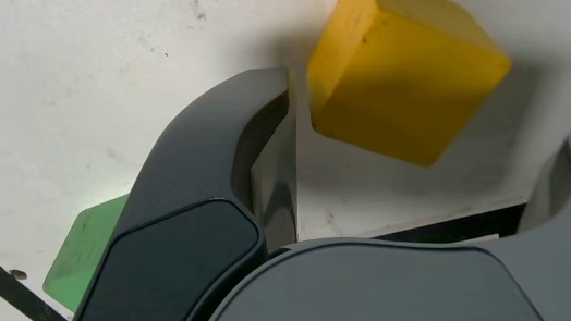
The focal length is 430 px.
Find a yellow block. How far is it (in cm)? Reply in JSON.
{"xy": [403, 66], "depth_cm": 11.2}
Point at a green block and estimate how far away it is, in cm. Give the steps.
Position in the image: (69, 278)
Endpoints: (57, 300), (104, 202)
Apparent span = √((104 - 57)² + (300 - 202)²) = 109 px
Actual span ≈ 4.4 cm
Depth = focal length · actual span / apparent span = 430 · 4.4 / 109 = 17.4 cm
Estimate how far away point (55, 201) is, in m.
0.195
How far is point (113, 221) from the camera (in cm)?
18.3
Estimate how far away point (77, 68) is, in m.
0.153
